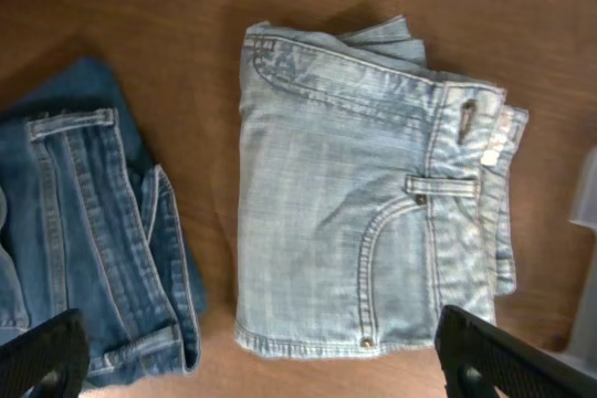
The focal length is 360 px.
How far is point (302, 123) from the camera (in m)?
0.26
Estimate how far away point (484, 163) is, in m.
0.26
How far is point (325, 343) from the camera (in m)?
0.26
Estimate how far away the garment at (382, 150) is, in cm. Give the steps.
Physical size ≈ 24.0 cm
Edge pixels: (379, 355), (384, 24)
Size in the image = √((384 − 379)² + (355 − 24)²) = 331 px
Depth = focal length × physical size / size in the image = 360 × 24.0 / 331 = 26.1 cm
